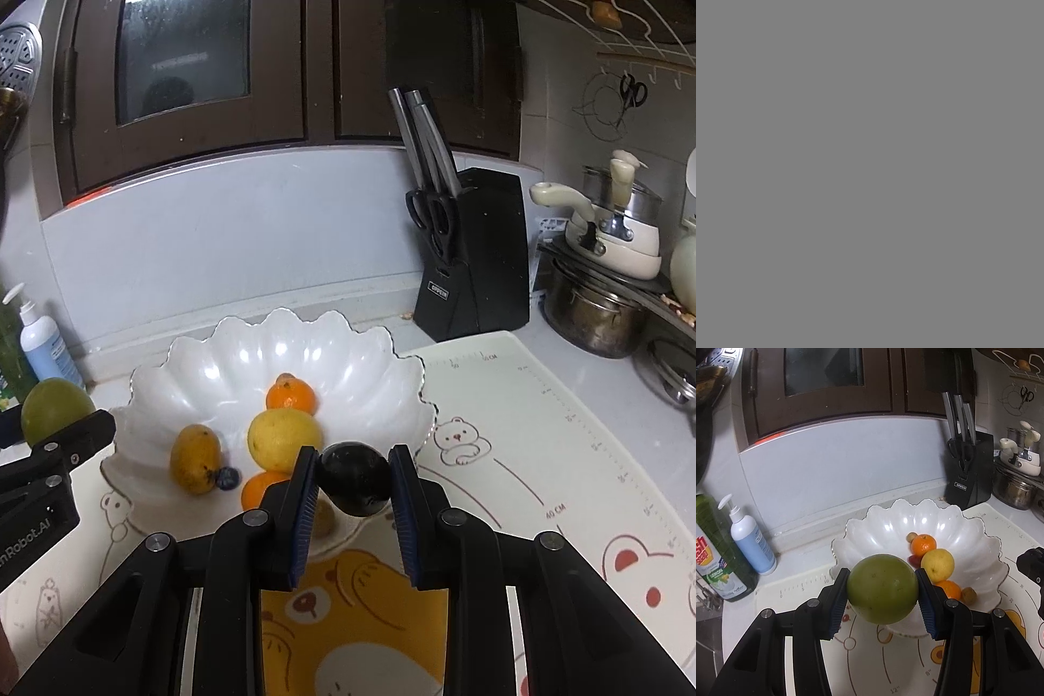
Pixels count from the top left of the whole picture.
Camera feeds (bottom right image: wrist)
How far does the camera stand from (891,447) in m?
0.36

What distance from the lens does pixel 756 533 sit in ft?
0.85

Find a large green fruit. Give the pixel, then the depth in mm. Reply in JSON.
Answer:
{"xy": [883, 589], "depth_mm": 85}

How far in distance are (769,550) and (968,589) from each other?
0.37 metres

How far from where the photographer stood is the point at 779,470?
282 mm

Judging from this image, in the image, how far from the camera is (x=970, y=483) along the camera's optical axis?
376 mm

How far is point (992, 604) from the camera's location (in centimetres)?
14.5

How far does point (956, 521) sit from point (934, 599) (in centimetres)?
28.0

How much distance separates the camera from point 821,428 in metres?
0.28

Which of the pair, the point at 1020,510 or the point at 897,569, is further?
the point at 1020,510

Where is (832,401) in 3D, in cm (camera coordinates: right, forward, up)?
(-9.3, 30.3, 28.1)

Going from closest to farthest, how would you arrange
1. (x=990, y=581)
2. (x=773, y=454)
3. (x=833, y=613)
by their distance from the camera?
(x=833, y=613)
(x=990, y=581)
(x=773, y=454)

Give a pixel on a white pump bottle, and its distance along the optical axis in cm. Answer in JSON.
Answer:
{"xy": [750, 543], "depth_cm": 24.8}

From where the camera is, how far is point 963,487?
1.301 ft

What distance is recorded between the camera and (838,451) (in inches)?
12.43

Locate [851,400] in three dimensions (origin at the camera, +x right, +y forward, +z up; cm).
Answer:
(-5.1, 31.7, 29.3)

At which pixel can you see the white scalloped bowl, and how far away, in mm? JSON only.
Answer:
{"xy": [884, 525], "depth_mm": 337}

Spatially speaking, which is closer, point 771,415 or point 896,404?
point 771,415

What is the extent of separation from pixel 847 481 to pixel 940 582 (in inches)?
10.89

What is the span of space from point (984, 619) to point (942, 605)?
1.00 inches
